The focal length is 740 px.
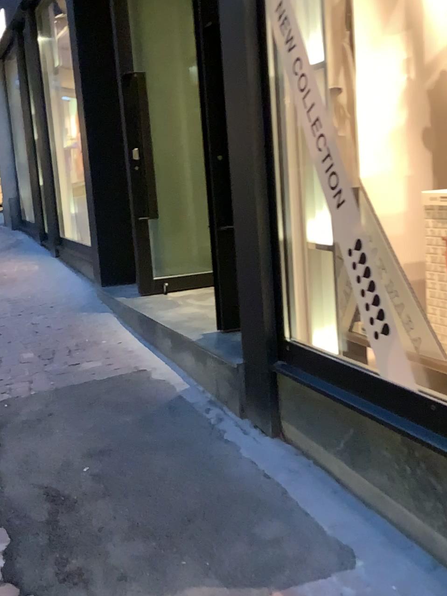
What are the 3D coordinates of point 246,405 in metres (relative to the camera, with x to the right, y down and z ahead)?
(0.10, 0.46, 3.21)

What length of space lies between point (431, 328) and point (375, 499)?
2.72 ft

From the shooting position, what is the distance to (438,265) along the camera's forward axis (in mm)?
3002

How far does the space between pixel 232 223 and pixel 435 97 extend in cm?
102

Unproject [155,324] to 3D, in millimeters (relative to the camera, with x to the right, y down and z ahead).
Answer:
(-404, 158, 4391)

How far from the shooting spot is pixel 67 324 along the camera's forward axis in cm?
497

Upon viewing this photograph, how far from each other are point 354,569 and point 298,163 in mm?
1457

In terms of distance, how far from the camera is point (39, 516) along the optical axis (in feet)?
8.34

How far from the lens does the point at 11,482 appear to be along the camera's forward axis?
9.25 feet

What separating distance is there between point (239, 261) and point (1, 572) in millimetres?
1459

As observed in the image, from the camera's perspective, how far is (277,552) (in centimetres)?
224

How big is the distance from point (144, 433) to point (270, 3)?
183cm

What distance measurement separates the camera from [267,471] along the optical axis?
277 centimetres

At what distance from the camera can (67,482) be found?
2.79 meters

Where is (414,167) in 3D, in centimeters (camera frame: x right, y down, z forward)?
(83, -57, 321)

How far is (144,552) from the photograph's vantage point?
2293 mm

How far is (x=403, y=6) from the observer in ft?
10.2
